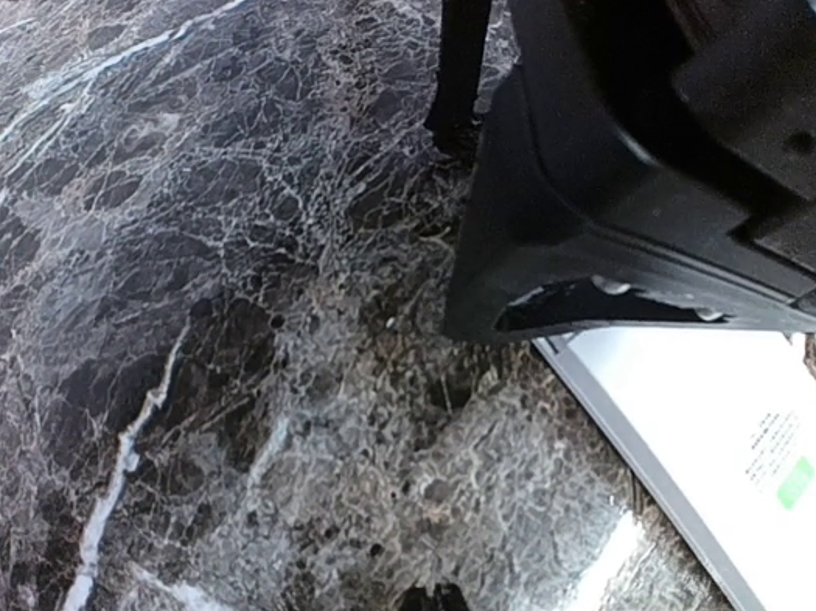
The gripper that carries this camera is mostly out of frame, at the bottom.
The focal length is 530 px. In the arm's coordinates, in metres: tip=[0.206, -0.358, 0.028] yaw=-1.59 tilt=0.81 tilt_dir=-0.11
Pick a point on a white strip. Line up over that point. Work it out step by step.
White strip: pixel (101, 507)
Spot straight below the gripper: (427, 595)
Offset right in the image ≈ -0.078 m
Offset up in the image ≈ 0.015 m
Image right, in the arm's axes = (cos(yaw), sin(yaw)) = (cos(-1.59), sin(-1.59)) = (-0.019, -1.000)
Image up, in the arm's axes = (-sin(yaw), cos(yaw)) = (1.000, -0.019)
Move = offset right × image right + offset up × image up = -0.078 × (-0.019, -1.000) + 0.015 × (1.000, -0.019) = (0.016, 0.078) m
New position = tip + move = (0.206, -0.358) + (0.016, 0.078) = (0.222, -0.280) m
Length of the move = √(0.016² + 0.078²) = 0.080 m
Lined up to begin with (within 0.02 m)? 0.080 ≥ 0.02, so no
